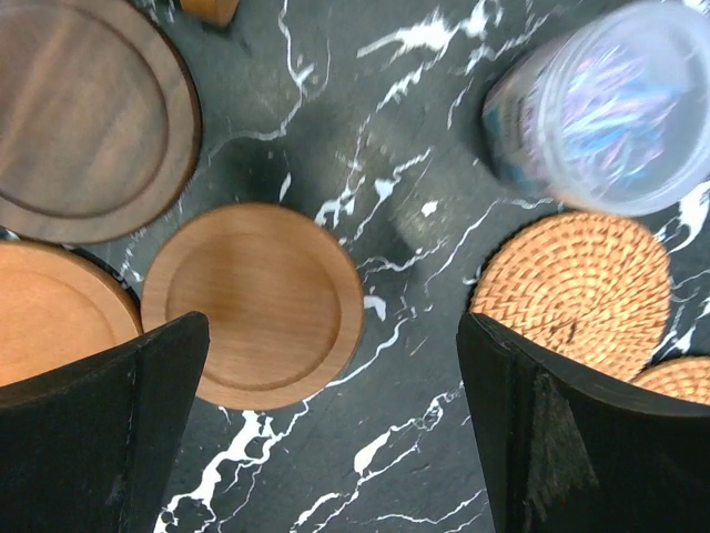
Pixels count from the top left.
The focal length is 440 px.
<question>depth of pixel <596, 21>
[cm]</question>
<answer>12.0</answer>
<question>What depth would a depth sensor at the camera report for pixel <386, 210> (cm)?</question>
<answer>17.9</answer>
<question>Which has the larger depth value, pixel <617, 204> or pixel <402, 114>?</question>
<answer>pixel <402, 114></answer>
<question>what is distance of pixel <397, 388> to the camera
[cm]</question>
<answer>20.4</answer>
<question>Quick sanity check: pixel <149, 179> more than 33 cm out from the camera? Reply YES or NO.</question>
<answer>NO</answer>
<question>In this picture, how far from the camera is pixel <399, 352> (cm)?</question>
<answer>19.8</answer>
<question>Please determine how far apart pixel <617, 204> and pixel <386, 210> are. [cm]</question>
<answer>8.2</answer>
